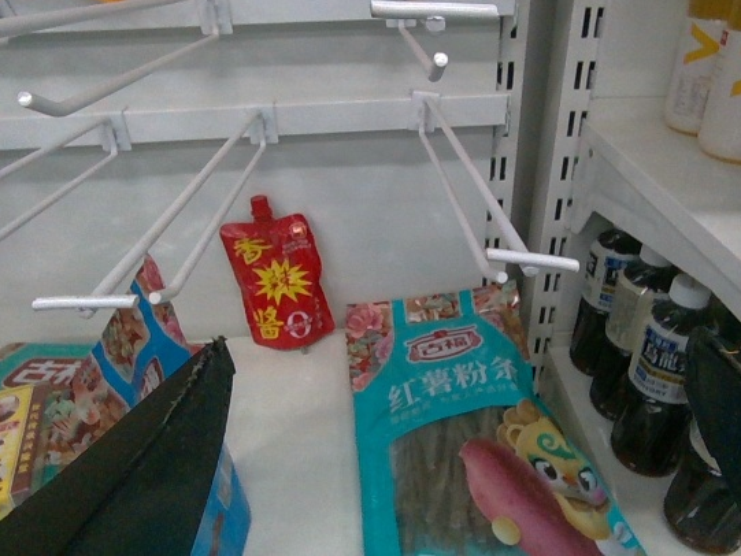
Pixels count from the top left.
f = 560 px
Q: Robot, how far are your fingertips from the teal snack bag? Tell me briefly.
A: The teal snack bag sits 37 centimetres from the gripper's fingertips.
